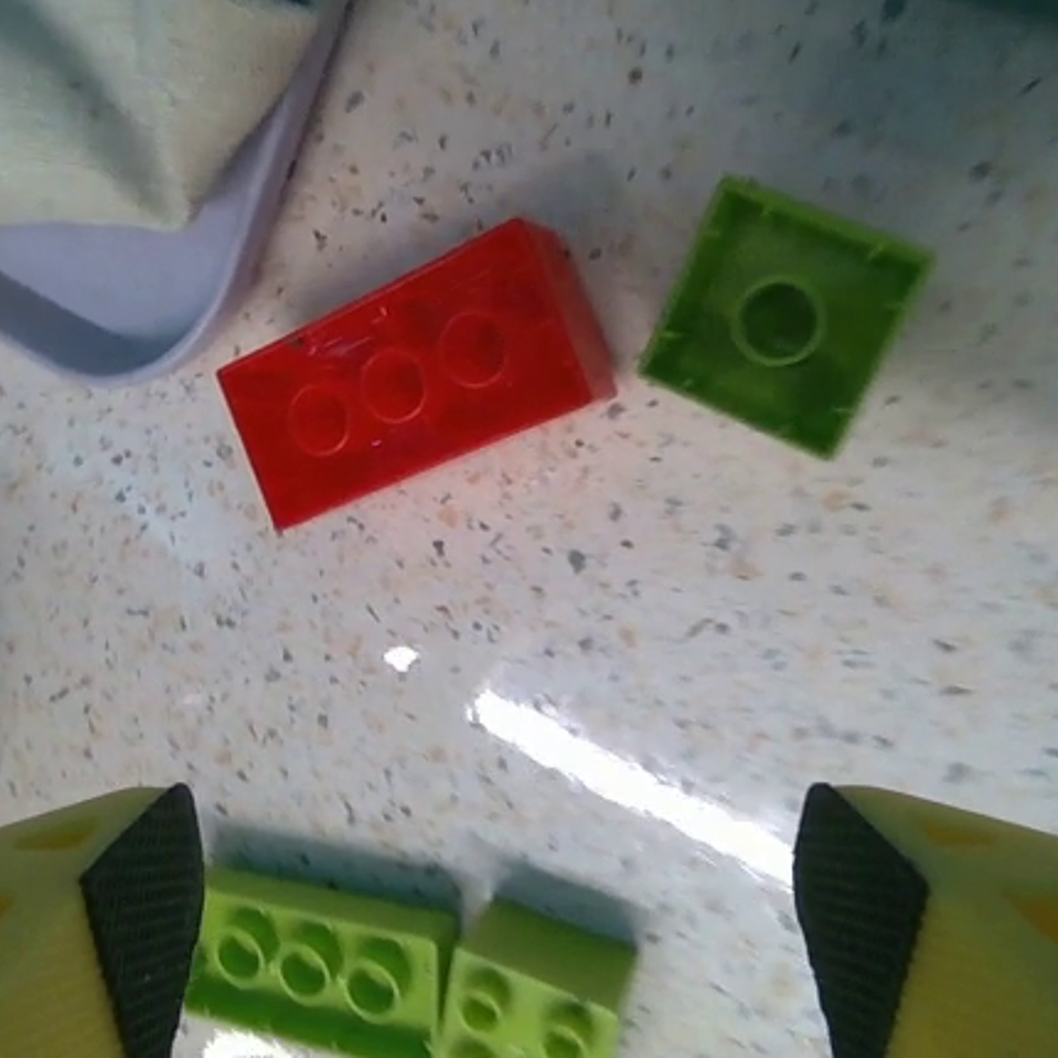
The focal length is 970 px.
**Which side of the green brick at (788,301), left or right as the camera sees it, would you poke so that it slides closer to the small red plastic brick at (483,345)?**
right

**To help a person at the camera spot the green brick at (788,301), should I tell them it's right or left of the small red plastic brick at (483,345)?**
right

